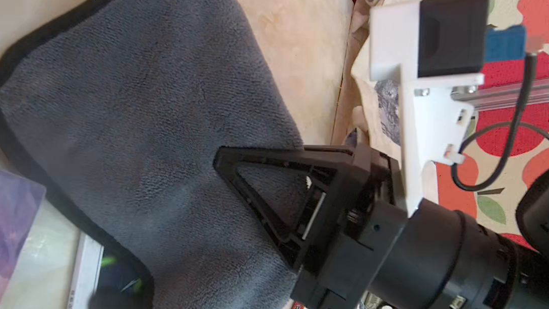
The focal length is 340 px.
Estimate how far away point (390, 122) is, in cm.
49.7
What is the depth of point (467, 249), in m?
0.15
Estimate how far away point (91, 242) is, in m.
0.21
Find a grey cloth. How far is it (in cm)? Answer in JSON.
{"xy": [115, 101], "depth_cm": 19.6}
